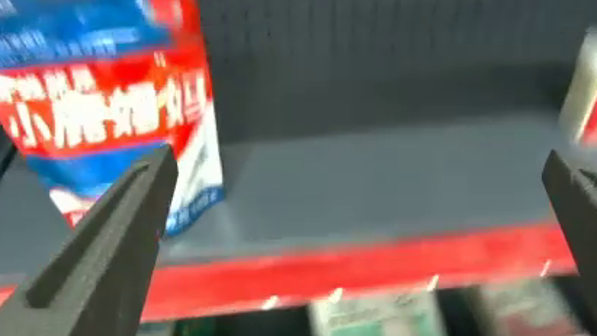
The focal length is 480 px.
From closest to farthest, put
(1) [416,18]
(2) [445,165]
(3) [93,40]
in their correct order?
(3) [93,40] → (2) [445,165] → (1) [416,18]

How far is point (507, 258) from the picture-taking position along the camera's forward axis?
1.196 ft

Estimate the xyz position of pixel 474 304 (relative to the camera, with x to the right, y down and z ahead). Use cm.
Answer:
(28.9, 22.5, 76.3)

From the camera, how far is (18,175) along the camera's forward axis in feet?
1.553

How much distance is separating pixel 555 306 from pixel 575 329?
0.147 ft

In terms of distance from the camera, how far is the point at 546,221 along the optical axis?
36.4cm

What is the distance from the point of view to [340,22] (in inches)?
22.75

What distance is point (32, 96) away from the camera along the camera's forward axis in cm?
33.5

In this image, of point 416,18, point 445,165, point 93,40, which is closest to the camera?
point 93,40

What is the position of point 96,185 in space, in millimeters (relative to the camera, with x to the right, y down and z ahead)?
(-149, 13, 360)

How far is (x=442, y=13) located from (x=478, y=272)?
344 millimetres

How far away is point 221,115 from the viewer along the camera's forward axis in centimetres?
51.4

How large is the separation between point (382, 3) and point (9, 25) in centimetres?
39.7

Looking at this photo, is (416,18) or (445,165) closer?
(445,165)

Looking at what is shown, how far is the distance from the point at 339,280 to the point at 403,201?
0.281ft

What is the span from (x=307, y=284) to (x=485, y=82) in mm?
322

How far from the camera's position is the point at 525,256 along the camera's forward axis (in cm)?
36.5

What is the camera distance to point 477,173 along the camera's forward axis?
1.351 ft

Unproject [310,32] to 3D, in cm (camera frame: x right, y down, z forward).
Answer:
(1.4, -16.3, 58.3)

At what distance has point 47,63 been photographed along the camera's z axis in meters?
0.326

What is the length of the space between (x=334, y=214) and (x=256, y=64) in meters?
0.277

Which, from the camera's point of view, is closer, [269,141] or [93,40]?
[93,40]
